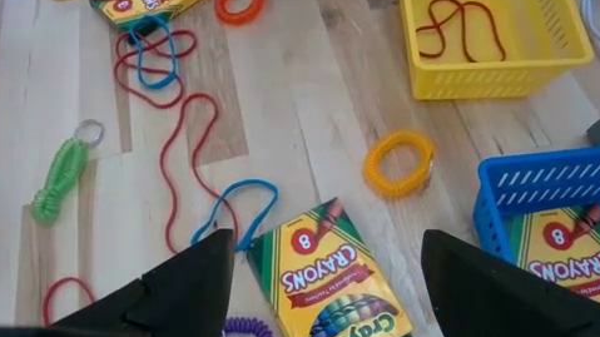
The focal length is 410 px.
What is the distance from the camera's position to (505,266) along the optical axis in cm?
8.2

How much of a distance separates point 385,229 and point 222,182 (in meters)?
0.123

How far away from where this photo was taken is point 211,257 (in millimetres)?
85

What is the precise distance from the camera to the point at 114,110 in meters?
0.336

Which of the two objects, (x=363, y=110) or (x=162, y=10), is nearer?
(x=363, y=110)

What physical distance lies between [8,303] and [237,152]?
19.1 cm

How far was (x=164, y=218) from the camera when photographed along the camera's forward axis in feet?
0.961

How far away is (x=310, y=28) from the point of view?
0.364 m

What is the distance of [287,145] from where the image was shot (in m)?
0.314

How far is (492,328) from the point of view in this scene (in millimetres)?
75

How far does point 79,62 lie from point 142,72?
6.3 centimetres

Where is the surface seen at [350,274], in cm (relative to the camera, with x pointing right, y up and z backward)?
(3.2, -6.8, -25.8)

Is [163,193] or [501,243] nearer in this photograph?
[501,243]

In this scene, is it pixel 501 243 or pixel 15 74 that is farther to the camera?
pixel 15 74

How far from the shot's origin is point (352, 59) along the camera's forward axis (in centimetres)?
34.6

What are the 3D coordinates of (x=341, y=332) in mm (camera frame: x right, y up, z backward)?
(25, -99, -243)

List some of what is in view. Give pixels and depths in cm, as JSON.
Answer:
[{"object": "yellow-and-green crayon box", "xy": [326, 293], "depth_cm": 25.3}]

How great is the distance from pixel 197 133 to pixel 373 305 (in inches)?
7.27
